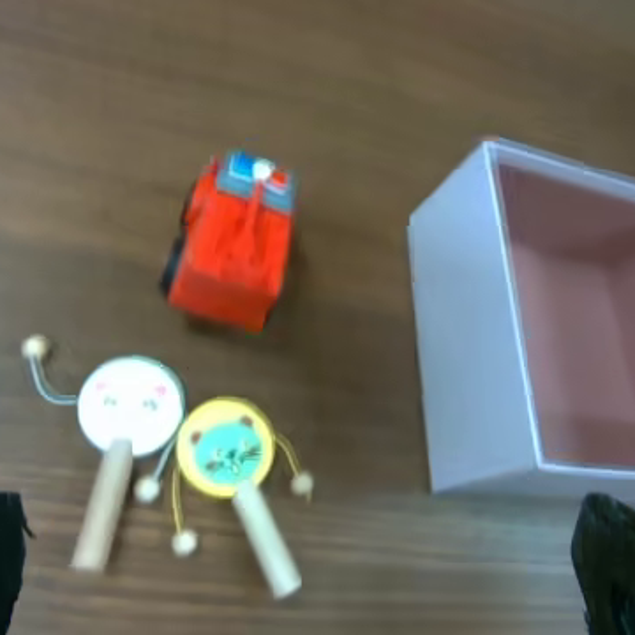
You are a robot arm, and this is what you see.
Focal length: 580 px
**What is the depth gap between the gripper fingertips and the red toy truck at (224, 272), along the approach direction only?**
It's 18.0cm.

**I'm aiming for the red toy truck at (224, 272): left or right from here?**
Left, as far as I can tell.

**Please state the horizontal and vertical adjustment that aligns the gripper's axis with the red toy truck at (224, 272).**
Move 3.6cm left and 2.7cm down.

